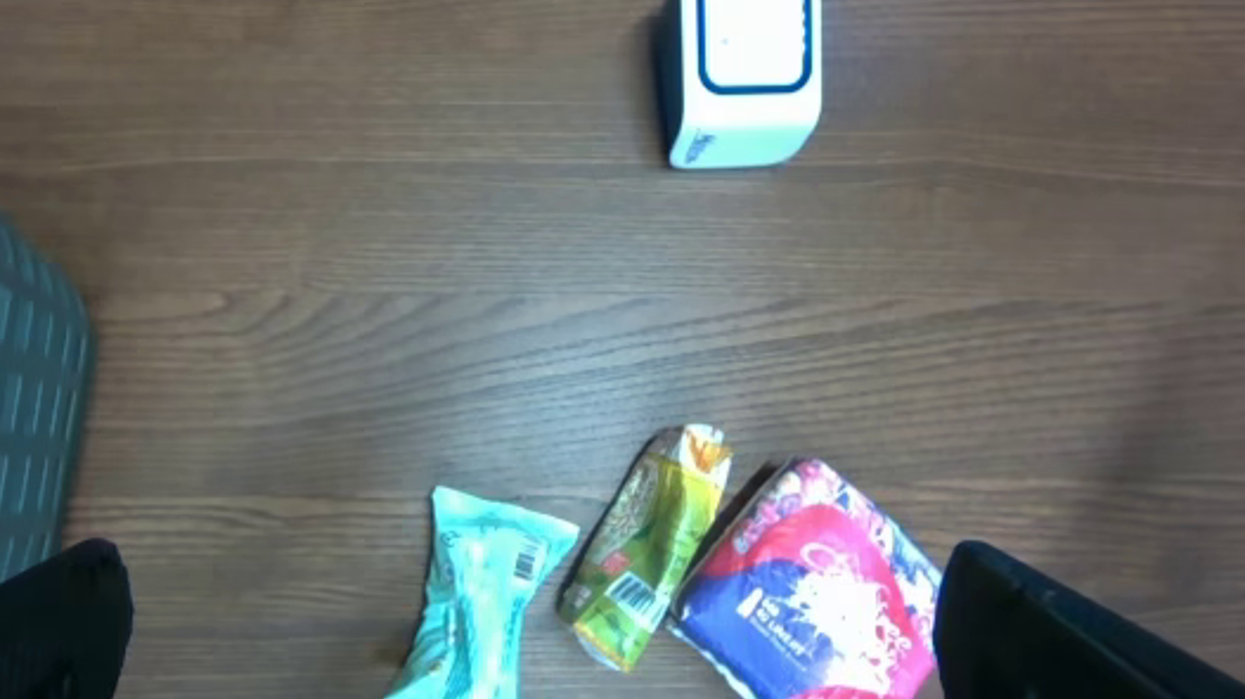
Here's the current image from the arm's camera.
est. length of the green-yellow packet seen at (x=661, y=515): 0.136 meters
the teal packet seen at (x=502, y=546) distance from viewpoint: 0.431 meters
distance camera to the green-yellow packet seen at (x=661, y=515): 0.423 meters
